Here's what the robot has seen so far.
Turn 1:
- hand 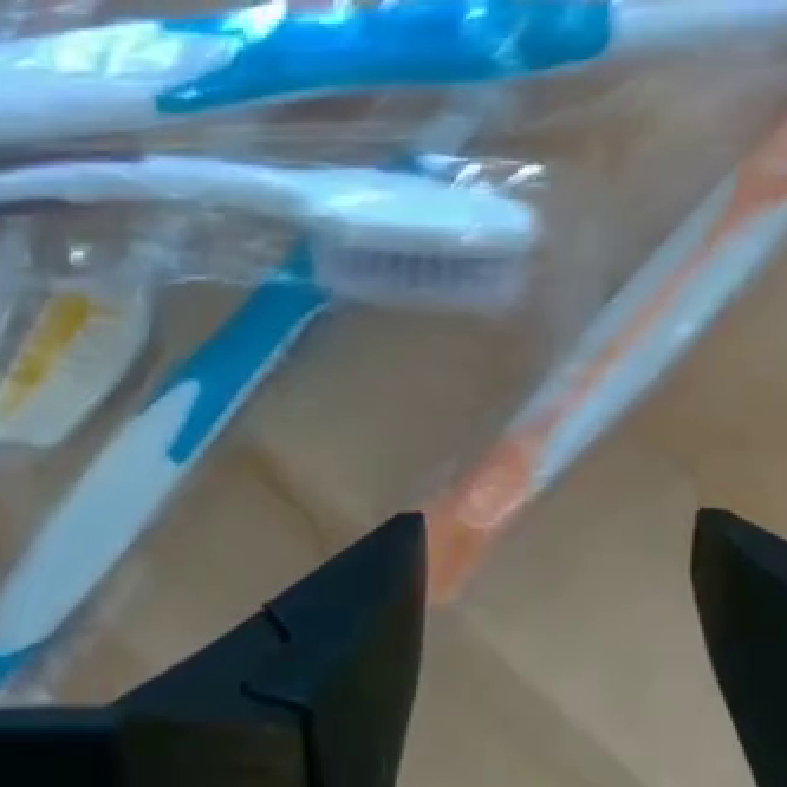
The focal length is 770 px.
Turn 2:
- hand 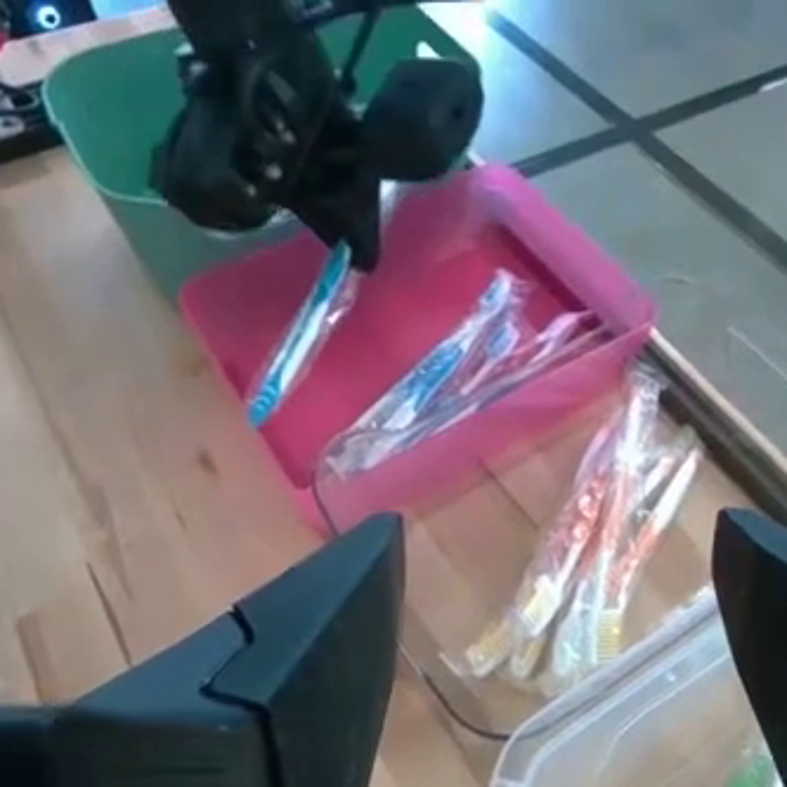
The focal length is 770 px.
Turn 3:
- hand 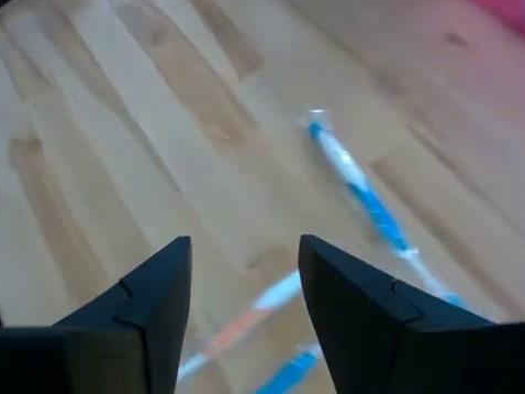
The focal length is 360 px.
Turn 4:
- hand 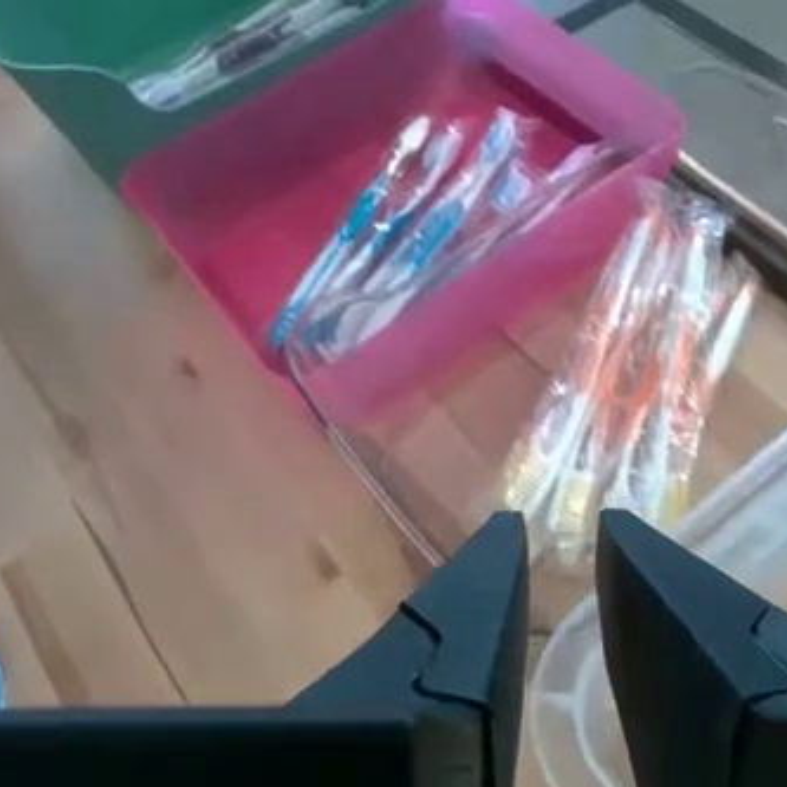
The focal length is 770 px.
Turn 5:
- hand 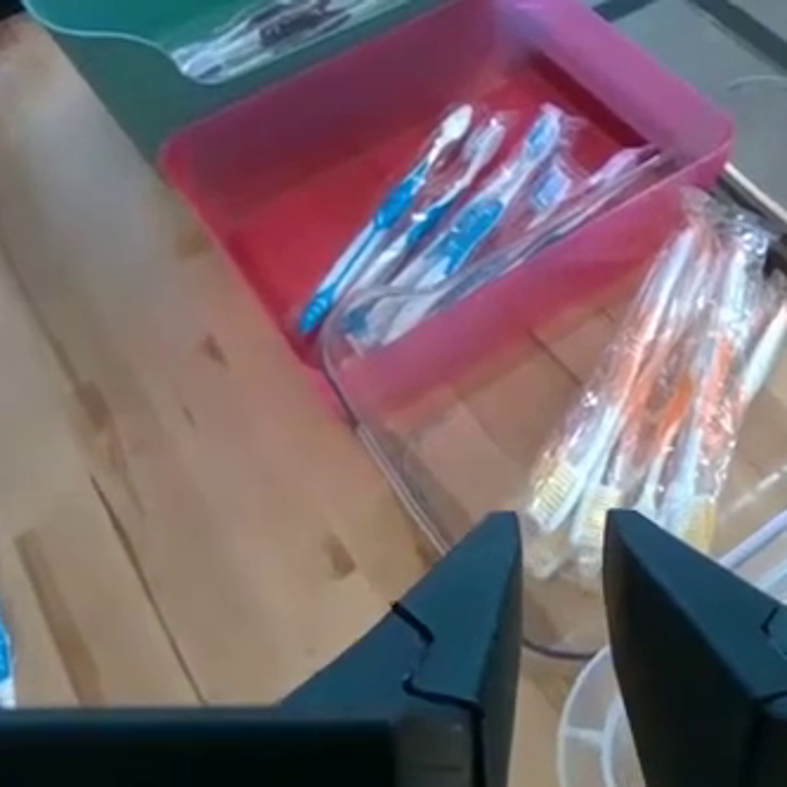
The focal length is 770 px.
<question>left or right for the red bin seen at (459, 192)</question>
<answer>left</answer>
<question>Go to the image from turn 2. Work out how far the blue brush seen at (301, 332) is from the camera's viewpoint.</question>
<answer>42.4 cm</answer>
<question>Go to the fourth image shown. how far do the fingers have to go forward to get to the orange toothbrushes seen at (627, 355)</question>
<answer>25.6 cm</answer>
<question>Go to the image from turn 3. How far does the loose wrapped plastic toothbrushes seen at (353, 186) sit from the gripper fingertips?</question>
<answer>18.4 cm</answer>
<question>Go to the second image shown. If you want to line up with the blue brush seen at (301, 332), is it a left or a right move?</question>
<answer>left</answer>
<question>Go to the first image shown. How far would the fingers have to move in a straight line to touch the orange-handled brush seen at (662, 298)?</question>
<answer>4.1 cm</answer>
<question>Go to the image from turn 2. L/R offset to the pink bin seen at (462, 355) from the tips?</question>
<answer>4.0 cm to the left</answer>
